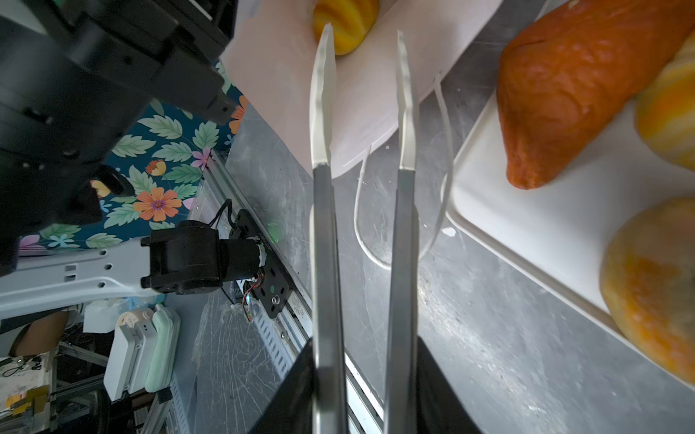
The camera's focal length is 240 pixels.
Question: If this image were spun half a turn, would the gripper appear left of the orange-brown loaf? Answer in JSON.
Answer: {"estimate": "no"}

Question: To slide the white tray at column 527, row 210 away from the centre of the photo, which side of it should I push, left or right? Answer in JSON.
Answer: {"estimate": "left"}

